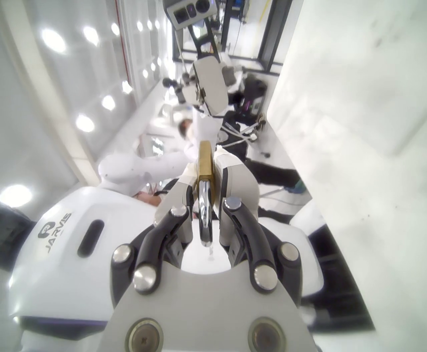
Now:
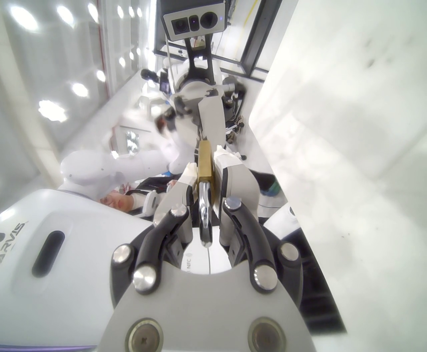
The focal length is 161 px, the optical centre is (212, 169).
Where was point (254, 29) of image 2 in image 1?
[269, 25]
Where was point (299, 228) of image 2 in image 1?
[325, 224]
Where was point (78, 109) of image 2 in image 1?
[109, 121]
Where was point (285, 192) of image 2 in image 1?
[304, 181]
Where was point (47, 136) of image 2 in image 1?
[84, 147]
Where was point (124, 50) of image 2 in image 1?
[146, 62]
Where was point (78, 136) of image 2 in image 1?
[110, 146]
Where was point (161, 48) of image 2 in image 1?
[179, 56]
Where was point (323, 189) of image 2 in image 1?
[342, 173]
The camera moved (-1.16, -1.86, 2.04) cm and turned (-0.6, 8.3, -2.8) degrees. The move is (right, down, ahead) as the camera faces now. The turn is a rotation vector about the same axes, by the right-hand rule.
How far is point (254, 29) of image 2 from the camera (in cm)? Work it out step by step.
Same point in image 1: (269, 25)
Lens distortion: too large to triangulate
Depth: about 116.0 cm
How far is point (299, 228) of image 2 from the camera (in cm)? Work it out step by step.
Same point in image 1: (325, 224)
Lens distortion: small
Corrected for the turn = (325, 224) rotated by (0.6, -8.3, 2.8) degrees = (290, 222)
Parallax in x = 290 - 299 = -9 px, too small to triangulate
Depth: about 57.6 cm
